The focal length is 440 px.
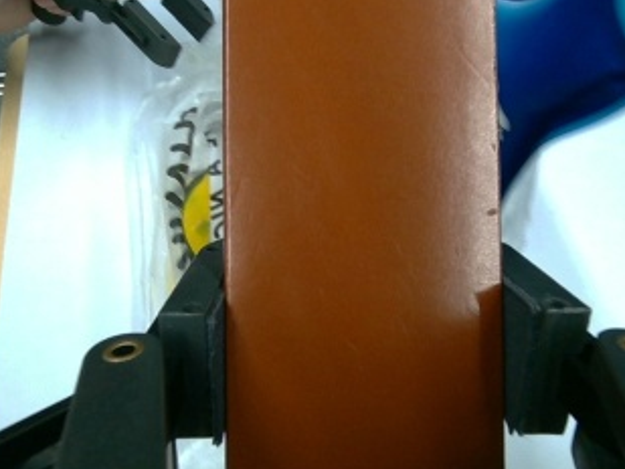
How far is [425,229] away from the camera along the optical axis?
7.6cm

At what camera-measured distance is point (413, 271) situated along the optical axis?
7.6 cm

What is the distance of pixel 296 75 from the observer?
0.252 feet

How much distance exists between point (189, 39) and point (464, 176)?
0.325m

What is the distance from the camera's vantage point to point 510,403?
0.247 feet

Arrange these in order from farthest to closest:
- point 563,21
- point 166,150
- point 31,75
point 31,75, point 166,150, point 563,21

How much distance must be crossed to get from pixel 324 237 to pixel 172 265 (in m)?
0.174

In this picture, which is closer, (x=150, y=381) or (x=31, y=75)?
(x=150, y=381)

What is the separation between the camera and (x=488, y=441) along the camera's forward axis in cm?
7.6

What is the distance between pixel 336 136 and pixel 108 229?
0.882 ft

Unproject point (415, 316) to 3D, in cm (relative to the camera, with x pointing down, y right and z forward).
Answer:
(1.4, 1.8, 7.6)

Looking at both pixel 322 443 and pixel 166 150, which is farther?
pixel 166 150

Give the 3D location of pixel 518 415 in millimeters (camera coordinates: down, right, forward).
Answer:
(31, 35, 73)

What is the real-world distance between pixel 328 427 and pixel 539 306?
0.040 metres

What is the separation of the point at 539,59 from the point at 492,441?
12.3cm

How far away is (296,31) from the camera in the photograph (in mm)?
77

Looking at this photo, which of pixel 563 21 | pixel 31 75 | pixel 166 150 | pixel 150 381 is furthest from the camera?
pixel 31 75

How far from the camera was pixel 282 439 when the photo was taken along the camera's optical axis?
0.248ft

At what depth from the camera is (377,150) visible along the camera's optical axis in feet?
0.252

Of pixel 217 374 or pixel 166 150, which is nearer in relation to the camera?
pixel 217 374

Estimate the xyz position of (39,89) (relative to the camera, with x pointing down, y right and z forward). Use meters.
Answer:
(-0.116, -0.218, 0.349)

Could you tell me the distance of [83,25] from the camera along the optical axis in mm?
381

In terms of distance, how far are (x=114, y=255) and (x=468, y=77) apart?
0.274 m
